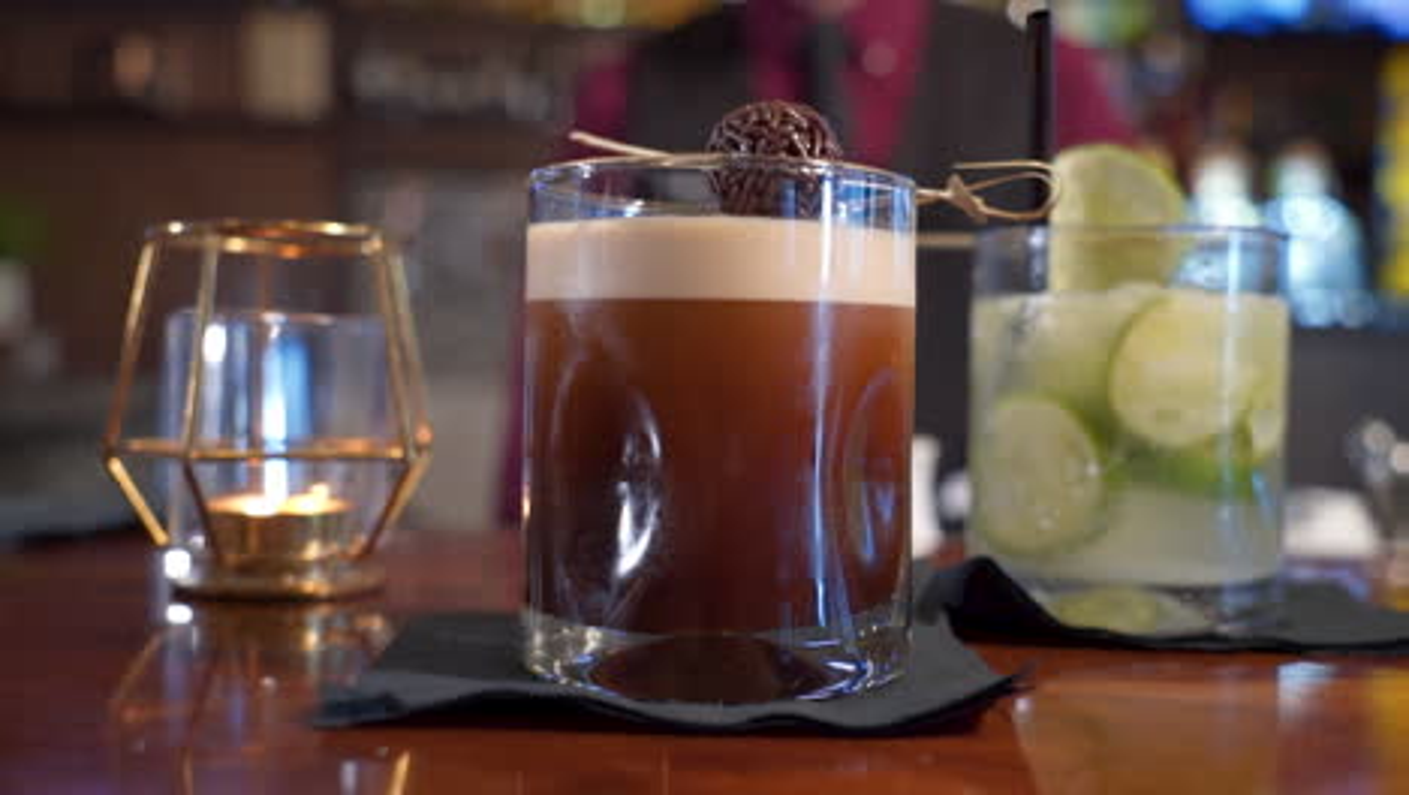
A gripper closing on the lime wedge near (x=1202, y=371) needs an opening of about 44 mm.
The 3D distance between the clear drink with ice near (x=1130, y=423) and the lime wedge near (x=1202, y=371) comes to 22 mm.
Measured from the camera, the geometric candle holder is 650 mm away.
